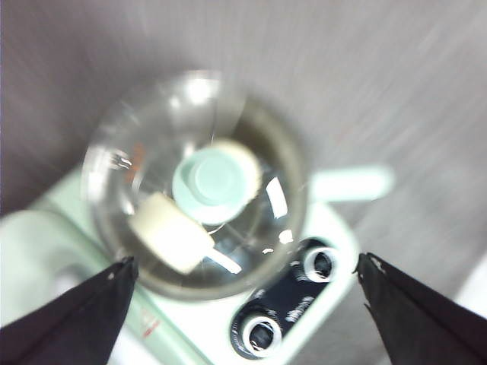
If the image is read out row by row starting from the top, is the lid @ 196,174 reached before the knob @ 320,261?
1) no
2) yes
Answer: 2
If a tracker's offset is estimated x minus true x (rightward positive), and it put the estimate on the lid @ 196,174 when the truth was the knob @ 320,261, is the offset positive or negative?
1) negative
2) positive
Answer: 1
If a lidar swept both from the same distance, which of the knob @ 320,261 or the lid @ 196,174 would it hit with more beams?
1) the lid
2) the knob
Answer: 1
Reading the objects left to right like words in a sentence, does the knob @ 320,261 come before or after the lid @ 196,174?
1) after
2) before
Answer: 1
